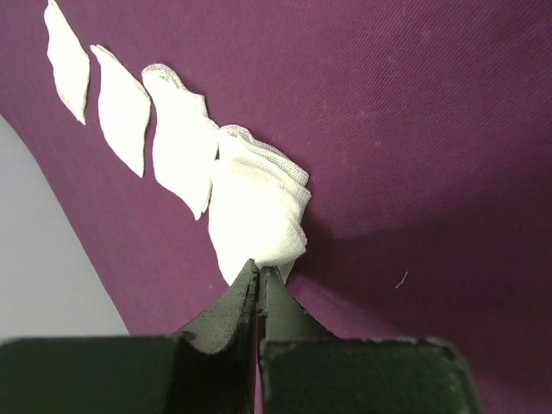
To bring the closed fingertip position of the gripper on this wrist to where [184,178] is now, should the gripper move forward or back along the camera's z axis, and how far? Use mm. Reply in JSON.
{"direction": "forward", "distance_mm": 32}

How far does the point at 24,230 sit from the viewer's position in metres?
0.46

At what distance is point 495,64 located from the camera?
7.1 cm

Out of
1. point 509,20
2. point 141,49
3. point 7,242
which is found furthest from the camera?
point 7,242

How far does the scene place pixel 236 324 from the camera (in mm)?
80

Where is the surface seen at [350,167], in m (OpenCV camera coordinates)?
(0.022, -0.013, 0.108)

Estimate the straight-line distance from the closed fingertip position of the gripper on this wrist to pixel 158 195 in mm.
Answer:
104

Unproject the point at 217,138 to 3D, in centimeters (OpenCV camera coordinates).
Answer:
(-2.8, -3.1, 14.6)

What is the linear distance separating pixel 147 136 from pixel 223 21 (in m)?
0.10

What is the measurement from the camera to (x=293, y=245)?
0.13m

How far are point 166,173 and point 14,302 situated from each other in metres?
0.41

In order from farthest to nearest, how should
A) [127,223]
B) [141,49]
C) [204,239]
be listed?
[127,223] > [204,239] > [141,49]

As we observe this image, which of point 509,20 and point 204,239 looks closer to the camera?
point 509,20

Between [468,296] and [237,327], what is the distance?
0.222ft

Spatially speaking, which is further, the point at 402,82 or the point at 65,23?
the point at 65,23

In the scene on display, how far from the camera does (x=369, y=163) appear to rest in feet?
0.34

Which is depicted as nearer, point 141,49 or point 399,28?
point 399,28

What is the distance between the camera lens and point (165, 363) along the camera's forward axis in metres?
0.03

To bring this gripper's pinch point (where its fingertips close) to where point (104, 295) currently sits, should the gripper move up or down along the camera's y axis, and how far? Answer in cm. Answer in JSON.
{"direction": "down", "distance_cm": 10.7}

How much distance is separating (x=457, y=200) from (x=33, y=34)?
1.033 ft

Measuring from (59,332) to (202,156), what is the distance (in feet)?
1.51

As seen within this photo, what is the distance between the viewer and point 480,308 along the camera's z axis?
0.10 meters

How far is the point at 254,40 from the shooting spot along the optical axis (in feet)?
0.37

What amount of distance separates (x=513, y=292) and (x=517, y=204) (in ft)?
0.08

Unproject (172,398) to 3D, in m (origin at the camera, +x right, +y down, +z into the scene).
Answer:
(-0.010, 0.018, 0.032)

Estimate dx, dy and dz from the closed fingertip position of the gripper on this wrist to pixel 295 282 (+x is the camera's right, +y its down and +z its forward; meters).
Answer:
(0.014, 0.009, 0.005)

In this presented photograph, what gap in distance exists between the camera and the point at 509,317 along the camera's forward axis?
0.301 feet
